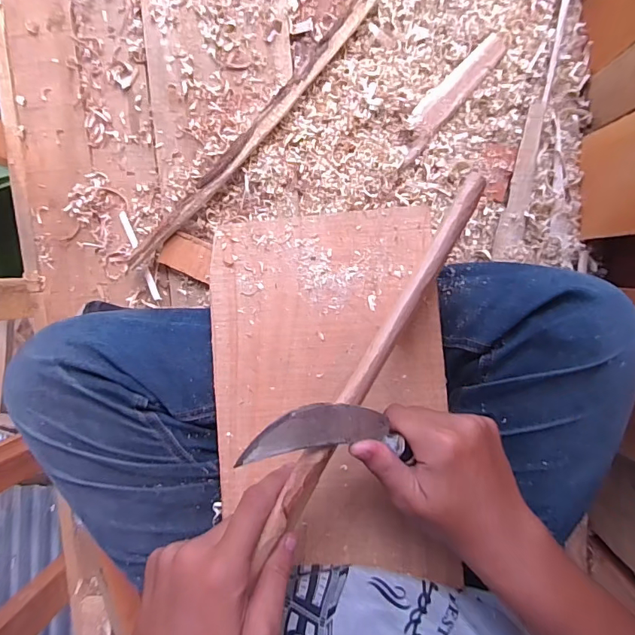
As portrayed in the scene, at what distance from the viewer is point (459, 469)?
0.265m

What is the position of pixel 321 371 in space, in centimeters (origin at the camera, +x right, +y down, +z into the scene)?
(0.3, 4.7, 38.0)

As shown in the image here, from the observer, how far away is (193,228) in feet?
1.804

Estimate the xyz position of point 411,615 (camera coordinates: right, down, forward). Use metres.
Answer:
(0.074, 0.234, 0.343)

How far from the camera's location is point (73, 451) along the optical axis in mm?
367

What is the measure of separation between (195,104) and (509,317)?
0.444 meters

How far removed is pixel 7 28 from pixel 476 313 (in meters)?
0.648

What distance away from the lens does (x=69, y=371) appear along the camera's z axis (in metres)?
0.356

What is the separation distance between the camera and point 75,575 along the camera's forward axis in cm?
62.5

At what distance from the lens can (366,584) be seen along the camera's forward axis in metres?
0.344

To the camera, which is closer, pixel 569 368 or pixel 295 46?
pixel 569 368

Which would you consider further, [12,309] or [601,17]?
[12,309]

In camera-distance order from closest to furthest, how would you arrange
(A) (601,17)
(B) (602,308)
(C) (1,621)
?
(B) (602,308) < (A) (601,17) < (C) (1,621)

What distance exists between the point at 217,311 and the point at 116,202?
27.9 centimetres

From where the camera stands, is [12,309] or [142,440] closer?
[142,440]

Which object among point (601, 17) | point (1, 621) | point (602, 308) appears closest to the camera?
point (602, 308)

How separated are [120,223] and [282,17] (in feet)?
1.055

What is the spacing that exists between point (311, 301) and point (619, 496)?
0.400m

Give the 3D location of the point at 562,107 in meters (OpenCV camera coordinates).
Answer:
(0.281, -0.242, 0.496)

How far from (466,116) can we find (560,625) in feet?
1.609

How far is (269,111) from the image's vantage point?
515 mm

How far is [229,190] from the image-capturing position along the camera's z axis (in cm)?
54.8

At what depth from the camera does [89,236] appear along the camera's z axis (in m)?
0.569
